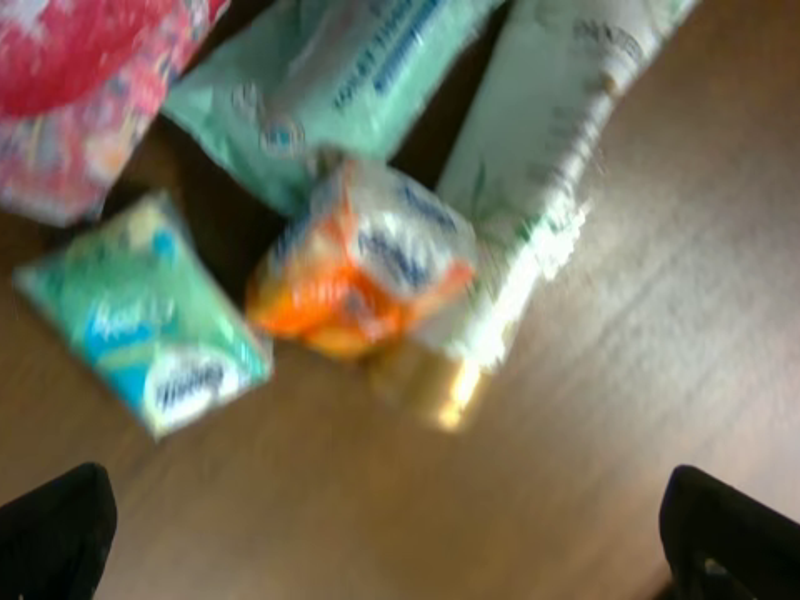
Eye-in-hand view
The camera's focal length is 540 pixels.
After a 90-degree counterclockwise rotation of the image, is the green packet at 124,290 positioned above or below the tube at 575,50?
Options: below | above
below
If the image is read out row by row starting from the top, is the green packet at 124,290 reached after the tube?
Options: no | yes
yes
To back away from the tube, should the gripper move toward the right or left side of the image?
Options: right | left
left
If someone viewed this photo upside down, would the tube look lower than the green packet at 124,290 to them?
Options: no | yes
yes
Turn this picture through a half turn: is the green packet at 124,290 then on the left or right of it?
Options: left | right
right
